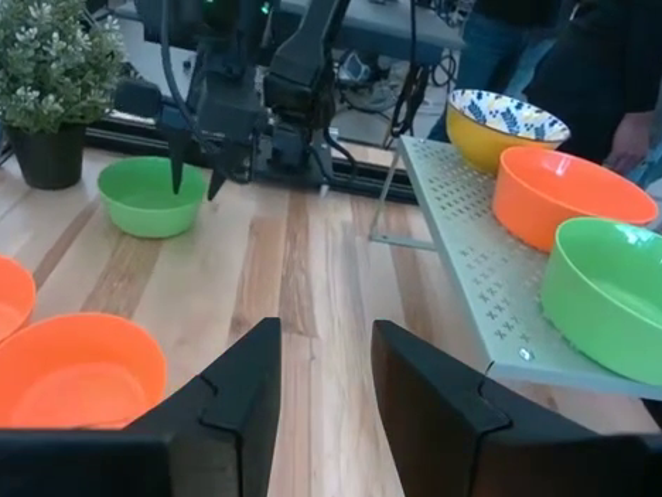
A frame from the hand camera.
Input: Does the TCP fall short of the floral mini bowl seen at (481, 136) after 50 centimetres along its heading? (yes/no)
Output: no
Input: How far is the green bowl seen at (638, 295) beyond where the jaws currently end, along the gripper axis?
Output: approximately 19.4 centimetres
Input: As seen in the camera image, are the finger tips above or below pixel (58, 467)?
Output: above
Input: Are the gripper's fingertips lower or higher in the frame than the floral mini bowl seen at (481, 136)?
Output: lower
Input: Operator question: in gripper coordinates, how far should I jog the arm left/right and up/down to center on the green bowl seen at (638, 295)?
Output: right 23.7 centimetres and down 7.9 centimetres
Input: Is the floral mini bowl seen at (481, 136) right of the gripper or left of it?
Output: right
